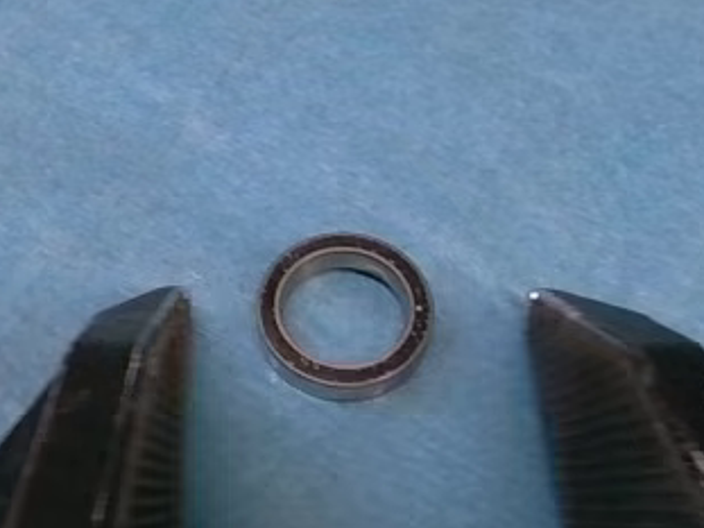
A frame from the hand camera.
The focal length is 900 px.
Q1. depth from camera for the spot at pixel (653,96)
[inches]
A1. roughly 5.3 inches

Q2. The spot at pixel (564,388) or the spot at pixel (55,245): which one is nearer the camera?
A2. the spot at pixel (564,388)

Q3. What's the depth of the spot at pixel (605,406) in this frame (inches)?
A3. roughly 3.3 inches

Q4. The spot at pixel (270,66) is how far from the camera (inches)?
A4. roughly 5.4 inches

